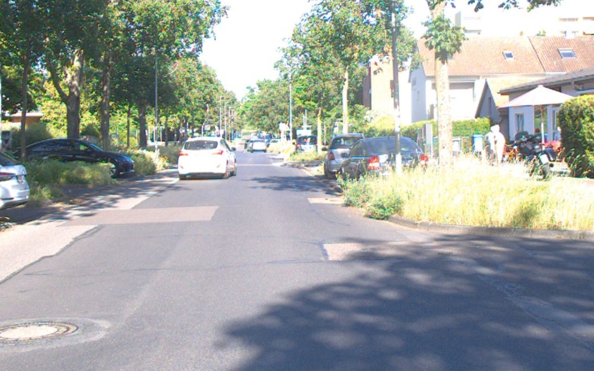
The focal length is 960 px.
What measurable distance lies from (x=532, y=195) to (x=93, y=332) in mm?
9773

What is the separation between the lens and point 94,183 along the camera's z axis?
3068cm

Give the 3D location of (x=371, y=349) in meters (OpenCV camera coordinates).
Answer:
(0.52, 1.08, 6.73)

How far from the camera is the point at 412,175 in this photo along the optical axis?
2091 centimetres

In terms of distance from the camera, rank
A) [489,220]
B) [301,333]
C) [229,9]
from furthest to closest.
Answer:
1. [229,9]
2. [489,220]
3. [301,333]

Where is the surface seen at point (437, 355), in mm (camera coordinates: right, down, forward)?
(952, 1098, 6580)

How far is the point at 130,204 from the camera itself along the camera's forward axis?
22.0 metres

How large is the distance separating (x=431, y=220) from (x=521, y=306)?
7.70 metres

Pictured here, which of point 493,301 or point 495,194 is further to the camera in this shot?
point 495,194

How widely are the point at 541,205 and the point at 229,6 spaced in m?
34.7

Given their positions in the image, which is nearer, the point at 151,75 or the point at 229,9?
the point at 229,9

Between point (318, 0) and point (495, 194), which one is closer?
point (495, 194)

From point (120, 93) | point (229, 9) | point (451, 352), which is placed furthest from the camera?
point (120, 93)

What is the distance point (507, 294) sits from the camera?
8.95m

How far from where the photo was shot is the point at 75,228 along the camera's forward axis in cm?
1640

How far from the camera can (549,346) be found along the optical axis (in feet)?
22.3

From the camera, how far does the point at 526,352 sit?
660cm

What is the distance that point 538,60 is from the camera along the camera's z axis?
260ft

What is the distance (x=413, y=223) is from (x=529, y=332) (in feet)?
30.1

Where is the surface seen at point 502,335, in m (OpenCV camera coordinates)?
(1.51, 1.05, 7.17)

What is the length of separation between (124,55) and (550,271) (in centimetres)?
4095

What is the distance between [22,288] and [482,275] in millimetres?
4736

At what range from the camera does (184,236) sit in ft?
47.9
